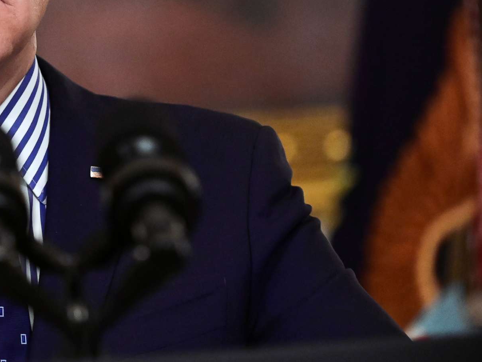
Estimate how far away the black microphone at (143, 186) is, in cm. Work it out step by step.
Edges: (134, 100), (156, 253)
True size across the line of sight ≈ 10.0 cm
Size in the image = √((156 - 134)² + (253 - 100)²) = 155 px
Focal length ≈ 8000 px
Distance = focal length × true size / size in the image = 8000 × 10.0 / 155 = 516.1 cm
